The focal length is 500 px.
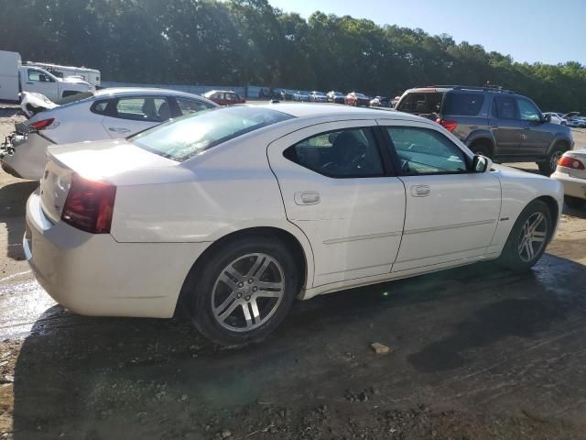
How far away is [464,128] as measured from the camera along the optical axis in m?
9.54

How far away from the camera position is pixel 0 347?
3117 millimetres

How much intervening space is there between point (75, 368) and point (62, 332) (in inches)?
19.6

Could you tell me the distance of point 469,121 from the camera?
31.6 ft

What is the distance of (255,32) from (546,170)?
67572mm

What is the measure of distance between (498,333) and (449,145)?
5.22 ft

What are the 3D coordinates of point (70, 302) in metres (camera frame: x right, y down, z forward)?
(-1.26, 0.46, 2.80)

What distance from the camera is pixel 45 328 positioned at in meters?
3.39

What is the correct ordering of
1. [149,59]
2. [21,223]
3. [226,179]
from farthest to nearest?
[149,59] > [21,223] > [226,179]

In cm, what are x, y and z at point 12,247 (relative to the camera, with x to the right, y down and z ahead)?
(-279, 27, 493)

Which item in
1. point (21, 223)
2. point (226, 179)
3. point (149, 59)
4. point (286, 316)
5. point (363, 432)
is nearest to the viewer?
point (363, 432)

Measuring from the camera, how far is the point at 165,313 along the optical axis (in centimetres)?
297

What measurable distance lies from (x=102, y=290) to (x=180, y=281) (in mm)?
435

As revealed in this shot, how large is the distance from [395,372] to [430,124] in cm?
211

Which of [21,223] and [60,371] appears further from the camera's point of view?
[21,223]

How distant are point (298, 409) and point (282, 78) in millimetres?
78041

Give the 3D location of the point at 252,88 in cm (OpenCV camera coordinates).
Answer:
(-564, -1819, 6856)

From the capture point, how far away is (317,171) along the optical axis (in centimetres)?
339

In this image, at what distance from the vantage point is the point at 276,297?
3350 mm

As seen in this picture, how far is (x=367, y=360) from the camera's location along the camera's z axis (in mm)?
3264

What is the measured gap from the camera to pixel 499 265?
5.16 m

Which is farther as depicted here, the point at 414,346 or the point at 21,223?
the point at 21,223
